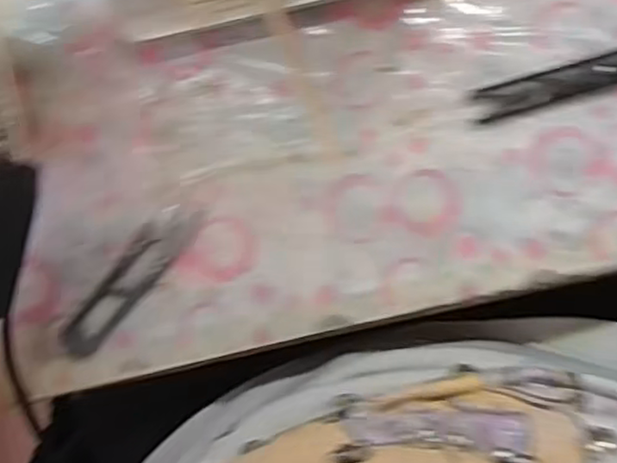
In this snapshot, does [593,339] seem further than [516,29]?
Yes

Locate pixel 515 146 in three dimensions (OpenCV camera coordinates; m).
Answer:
(0.106, -0.044, 0.338)

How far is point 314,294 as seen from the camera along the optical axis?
0.35 m

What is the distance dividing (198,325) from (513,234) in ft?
0.55

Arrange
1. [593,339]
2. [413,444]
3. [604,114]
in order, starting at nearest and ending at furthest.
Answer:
1. [413,444]
2. [604,114]
3. [593,339]

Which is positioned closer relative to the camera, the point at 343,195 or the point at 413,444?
the point at 413,444

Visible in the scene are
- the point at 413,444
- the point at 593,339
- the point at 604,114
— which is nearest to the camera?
the point at 413,444

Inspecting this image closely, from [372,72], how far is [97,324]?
0.637 feet

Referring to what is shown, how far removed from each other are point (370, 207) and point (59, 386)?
187 millimetres

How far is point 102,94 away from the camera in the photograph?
0.36 meters

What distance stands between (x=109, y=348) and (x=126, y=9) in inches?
6.99

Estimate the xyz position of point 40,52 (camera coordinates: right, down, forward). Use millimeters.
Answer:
(-140, -95, 347)

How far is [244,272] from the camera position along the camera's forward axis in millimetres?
353

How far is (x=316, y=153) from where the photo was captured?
34.7 cm

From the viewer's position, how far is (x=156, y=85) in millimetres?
353

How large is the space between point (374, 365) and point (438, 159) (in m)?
0.12

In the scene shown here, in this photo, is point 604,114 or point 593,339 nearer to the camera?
point 604,114

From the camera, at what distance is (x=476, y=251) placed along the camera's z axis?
0.34 metres

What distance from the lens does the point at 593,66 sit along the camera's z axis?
0.33 meters

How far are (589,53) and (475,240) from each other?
0.11 meters

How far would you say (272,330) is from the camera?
1.150ft

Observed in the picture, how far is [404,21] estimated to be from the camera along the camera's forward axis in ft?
1.12

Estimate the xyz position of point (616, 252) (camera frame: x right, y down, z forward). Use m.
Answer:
(0.153, 0.009, 0.332)
